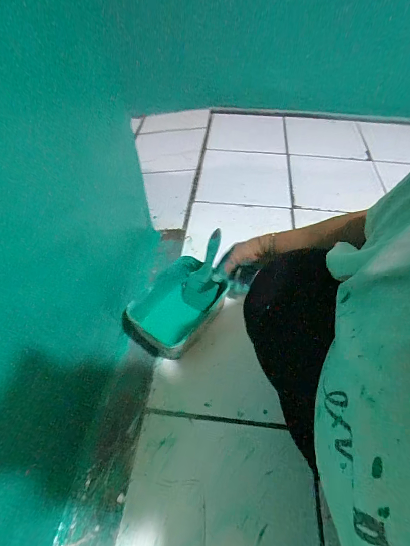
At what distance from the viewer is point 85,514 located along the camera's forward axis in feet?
1.511

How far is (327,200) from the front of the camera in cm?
119.7

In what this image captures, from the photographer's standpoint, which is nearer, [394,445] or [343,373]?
[394,445]

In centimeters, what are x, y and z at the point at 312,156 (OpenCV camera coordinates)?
(41.8, -45.5, 115.9)

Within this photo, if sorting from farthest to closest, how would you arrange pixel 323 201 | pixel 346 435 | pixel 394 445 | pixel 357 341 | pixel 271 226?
pixel 323 201 > pixel 271 226 > pixel 357 341 > pixel 346 435 > pixel 394 445

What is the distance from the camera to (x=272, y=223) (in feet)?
3.163

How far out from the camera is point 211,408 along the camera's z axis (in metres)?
0.558

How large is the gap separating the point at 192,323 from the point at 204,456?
0.258 meters

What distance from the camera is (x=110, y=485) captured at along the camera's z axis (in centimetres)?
48.6

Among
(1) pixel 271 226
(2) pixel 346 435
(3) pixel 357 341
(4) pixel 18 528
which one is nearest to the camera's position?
(2) pixel 346 435

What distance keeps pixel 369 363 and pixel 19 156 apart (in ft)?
2.203

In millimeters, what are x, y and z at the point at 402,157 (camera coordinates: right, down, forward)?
(791, -464, 1188)

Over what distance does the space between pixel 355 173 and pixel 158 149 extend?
774mm

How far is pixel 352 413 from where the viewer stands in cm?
20.0

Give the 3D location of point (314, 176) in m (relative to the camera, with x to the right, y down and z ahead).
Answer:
(0.423, -0.374, 1.151)

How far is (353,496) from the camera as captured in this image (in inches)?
7.12

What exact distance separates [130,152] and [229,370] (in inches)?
20.25

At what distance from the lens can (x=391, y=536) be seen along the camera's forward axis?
162mm

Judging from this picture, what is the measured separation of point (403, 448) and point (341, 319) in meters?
0.100

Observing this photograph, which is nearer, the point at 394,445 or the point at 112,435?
the point at 394,445

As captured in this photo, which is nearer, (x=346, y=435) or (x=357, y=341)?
(x=346, y=435)

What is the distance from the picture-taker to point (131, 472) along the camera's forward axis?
0.500 meters

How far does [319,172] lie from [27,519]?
4.129 feet
